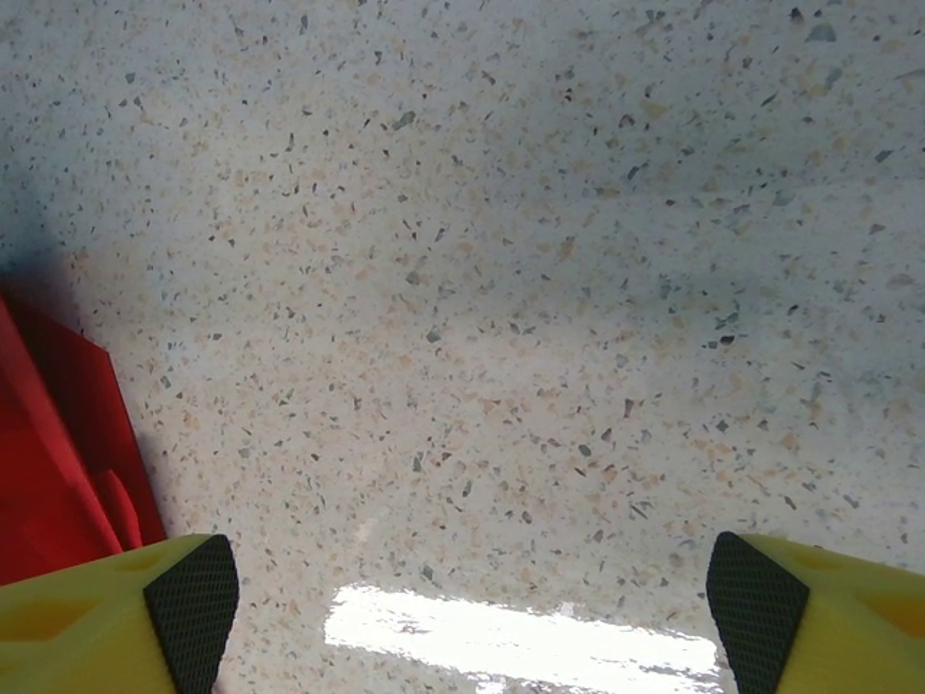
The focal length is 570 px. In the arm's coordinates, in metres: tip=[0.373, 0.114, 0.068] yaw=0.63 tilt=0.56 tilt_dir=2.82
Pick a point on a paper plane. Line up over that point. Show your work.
Paper plane: pixel (51, 463)
Where the gripper would land: (549, 480)
Offset right in the image ≈ -0.163 m
Offset up in the image ≈ -0.001 m
Image right, in the arm's axes = (cos(yaw), sin(yaw)) = (cos(0.63), sin(0.63)) = (0.808, 0.589)
Image up, in the arm's axes = (-sin(yaw), cos(yaw)) = (-0.589, 0.808)
Move = offset right · image right + offset up · image up = -0.163 · (0.808, 0.589) + (-0.001) · (-0.589, 0.808) = (-0.131, -0.097) m
Goal = tip + move = (0.373, 0.114) + (-0.131, -0.097) = (0.242, 0.017) m
Length of the move = √((-0.131)² + (-0.097)²) = 0.163 m
Lined up already (within 0.02 m)? 0.163 ≥ 0.02, so no
